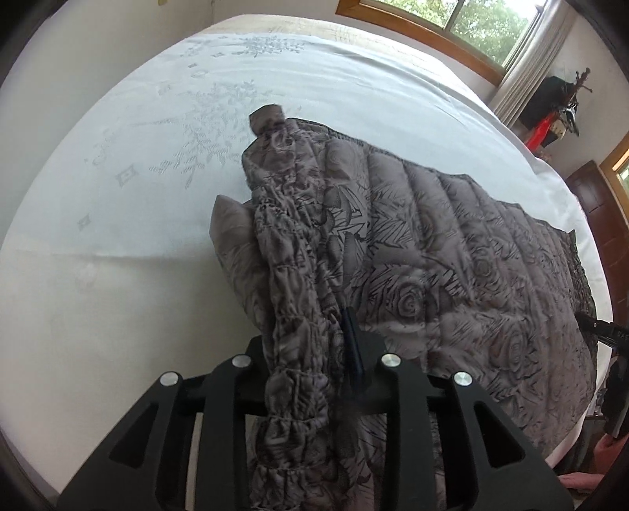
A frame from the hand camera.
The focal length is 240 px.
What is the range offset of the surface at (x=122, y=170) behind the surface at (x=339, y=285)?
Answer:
The difference in camera distance, the surface at (x=122, y=170) minus the surface at (x=339, y=285), is 2.2 in.
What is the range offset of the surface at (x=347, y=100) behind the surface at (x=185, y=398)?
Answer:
The difference in camera distance, the surface at (x=347, y=100) minus the surface at (x=185, y=398), is 8.0 in.
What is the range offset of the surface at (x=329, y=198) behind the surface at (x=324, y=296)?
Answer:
The difference in camera distance, the surface at (x=329, y=198) minus the surface at (x=324, y=296), is 0.9 in.
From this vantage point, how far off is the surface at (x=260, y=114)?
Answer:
Relative to the camera, the surface at (x=260, y=114) sits at a depth of 5.5 in.
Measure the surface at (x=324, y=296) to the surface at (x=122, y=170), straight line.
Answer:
Going straight from the surface at (x=324, y=296) to the surface at (x=122, y=170) covers 8.6 in.
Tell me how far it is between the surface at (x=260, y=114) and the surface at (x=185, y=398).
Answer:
The 3D distance between the surface at (x=260, y=114) and the surface at (x=185, y=398) comes to 6.4 in.
